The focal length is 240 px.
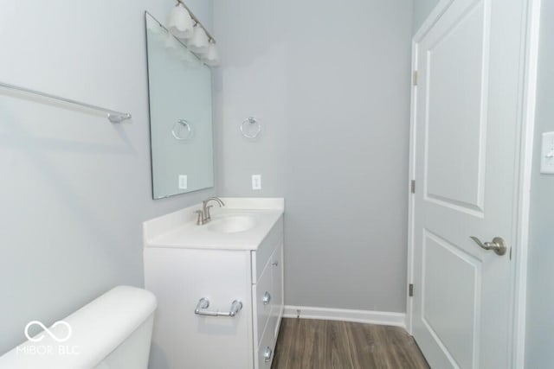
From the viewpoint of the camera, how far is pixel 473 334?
3.51 ft

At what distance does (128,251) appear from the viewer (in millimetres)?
1054

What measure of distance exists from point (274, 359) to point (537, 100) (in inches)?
69.3

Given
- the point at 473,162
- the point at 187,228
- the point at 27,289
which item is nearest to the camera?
the point at 27,289

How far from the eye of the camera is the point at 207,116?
71.6 inches

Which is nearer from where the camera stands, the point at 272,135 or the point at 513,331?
the point at 513,331

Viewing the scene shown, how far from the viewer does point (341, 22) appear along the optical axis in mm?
1781

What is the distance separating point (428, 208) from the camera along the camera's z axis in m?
1.46

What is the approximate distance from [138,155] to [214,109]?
95cm

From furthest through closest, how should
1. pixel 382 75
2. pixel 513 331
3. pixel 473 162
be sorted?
pixel 382 75, pixel 473 162, pixel 513 331

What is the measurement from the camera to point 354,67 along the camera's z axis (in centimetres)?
179

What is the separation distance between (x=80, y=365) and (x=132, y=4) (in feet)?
4.37

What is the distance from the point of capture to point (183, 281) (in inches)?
43.1

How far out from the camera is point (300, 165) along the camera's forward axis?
1.88 meters

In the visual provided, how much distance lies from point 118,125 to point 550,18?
152cm

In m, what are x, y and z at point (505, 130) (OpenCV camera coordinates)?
(0.83, -0.20, 0.89)

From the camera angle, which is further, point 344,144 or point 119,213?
point 344,144

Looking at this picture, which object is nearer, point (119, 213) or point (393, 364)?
point (119, 213)

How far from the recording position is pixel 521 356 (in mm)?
822

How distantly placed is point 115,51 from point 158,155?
1.58 ft

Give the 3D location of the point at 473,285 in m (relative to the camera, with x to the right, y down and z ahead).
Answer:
(0.87, 0.45, 1.08)

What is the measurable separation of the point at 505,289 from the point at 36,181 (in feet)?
5.21

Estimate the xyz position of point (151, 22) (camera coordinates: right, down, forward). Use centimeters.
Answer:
(-62, -80, 120)
